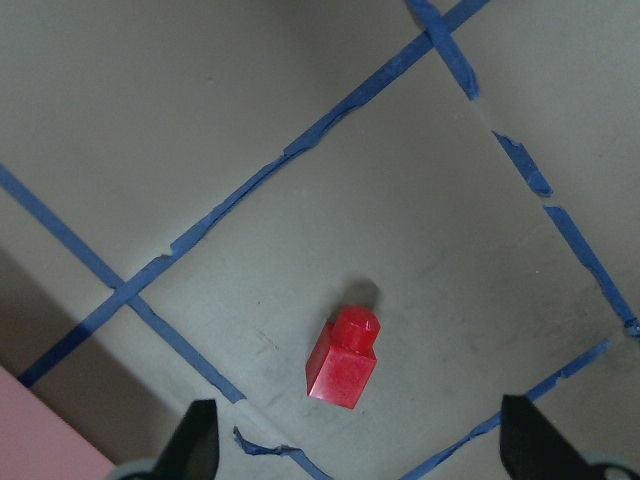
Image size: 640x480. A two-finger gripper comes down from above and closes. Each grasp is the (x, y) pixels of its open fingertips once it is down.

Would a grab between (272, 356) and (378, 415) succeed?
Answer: Yes

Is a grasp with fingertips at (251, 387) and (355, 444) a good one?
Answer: No

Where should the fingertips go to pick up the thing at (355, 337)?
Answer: [[301, 340], [387, 367]]

